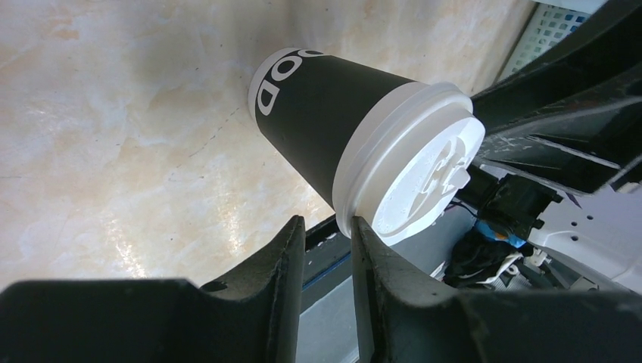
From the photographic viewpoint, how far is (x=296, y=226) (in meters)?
0.127

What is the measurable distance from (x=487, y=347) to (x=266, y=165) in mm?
230

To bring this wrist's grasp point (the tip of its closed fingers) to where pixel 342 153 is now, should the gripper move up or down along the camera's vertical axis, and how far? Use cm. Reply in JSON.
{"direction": "up", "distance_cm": 3.2}

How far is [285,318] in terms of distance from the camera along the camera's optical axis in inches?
3.39

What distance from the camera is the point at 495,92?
190 mm

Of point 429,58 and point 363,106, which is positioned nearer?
point 363,106

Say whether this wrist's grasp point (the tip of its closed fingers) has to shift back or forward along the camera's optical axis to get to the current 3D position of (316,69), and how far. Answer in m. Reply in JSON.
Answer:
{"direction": "forward", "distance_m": 0.027}

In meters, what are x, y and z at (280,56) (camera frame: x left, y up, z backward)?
(0.028, 0.076, -0.198)

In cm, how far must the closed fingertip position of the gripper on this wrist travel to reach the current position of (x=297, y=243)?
3.5

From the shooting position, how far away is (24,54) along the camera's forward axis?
0.127m

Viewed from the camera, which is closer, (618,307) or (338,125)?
(618,307)

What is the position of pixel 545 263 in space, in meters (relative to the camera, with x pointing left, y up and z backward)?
(-0.882, -0.330, -1.304)

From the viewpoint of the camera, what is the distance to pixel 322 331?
52.8cm

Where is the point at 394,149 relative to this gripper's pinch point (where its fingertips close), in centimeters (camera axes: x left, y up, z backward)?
(-2.7, 3.2, 1.7)

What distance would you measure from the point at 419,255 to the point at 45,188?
0.647m

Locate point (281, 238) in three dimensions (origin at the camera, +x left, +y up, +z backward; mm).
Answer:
(16, -20, -113)

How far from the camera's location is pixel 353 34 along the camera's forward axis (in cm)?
24.0

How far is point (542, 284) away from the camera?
1.339 meters

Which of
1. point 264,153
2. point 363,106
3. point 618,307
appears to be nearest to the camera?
point 618,307

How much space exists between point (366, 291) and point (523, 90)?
0.541ft

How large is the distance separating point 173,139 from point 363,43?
0.157m

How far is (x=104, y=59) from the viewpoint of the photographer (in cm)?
14.5

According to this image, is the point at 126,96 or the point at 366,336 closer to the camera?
the point at 366,336

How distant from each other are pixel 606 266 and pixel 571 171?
315 mm

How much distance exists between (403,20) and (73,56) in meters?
0.232

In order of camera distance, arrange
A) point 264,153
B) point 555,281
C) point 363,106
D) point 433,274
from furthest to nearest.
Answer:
1. point 555,281
2. point 433,274
3. point 264,153
4. point 363,106

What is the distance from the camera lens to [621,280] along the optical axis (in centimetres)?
38.8
